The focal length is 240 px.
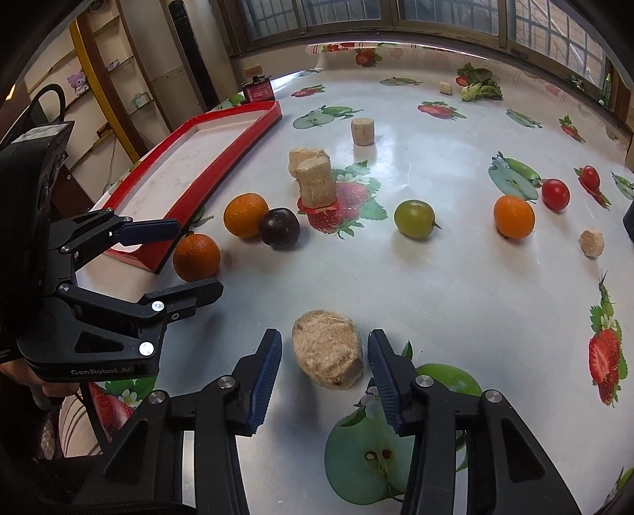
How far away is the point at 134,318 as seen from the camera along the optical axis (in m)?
0.09

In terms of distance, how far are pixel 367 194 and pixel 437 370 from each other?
0.14 metres

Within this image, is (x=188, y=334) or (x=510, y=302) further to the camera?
(x=188, y=334)

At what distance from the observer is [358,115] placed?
28.4 centimetres

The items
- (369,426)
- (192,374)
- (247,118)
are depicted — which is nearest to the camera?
(369,426)

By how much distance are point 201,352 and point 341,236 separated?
125 millimetres

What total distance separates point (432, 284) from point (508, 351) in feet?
0.22

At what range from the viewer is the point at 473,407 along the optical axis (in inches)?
2.49

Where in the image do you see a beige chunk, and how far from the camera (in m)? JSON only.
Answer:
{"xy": [328, 359], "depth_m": 0.101}

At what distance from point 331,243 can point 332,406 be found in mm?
106

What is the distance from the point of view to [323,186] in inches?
6.92

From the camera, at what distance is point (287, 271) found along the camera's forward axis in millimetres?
162

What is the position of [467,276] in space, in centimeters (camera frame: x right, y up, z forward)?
(9.3, -0.2, 13.8)

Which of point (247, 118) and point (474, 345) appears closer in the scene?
point (474, 345)

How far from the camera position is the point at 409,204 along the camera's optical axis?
0.15m

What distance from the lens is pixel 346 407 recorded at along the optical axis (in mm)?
111

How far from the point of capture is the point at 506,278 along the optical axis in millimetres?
131

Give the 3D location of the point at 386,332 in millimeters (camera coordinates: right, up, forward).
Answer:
(35, -33, 130)

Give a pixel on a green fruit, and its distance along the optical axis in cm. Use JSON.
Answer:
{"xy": [414, 218], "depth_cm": 14.6}
